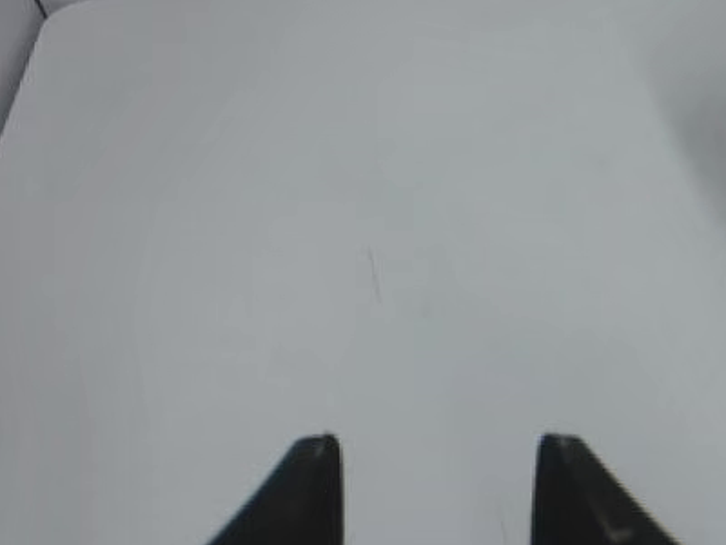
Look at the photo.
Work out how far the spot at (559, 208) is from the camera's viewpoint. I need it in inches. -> 18.7 inches
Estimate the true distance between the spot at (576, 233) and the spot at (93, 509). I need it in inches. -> 10.6 inches
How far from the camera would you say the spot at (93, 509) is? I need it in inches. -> 16.1 inches
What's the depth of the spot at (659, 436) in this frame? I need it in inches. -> 14.9 inches
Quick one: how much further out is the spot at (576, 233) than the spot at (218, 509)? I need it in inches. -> 2.6 inches
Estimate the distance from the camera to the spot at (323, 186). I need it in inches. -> 20.4 inches
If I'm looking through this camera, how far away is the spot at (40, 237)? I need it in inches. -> 21.0 inches
